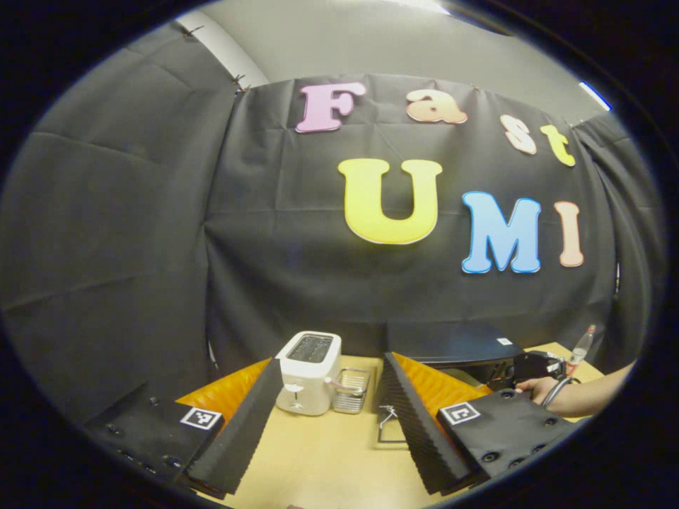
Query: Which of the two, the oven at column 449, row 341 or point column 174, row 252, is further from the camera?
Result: Point column 174, row 252.
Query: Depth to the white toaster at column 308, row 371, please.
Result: Approximately 41 cm.
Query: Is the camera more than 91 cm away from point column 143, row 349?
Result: No.
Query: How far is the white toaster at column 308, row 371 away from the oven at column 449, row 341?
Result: Approximately 34 cm.
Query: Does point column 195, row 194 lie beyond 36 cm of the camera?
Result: Yes.
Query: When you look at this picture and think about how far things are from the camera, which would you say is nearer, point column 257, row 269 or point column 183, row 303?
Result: Point column 183, row 303.
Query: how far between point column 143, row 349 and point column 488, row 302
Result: Approximately 116 cm.
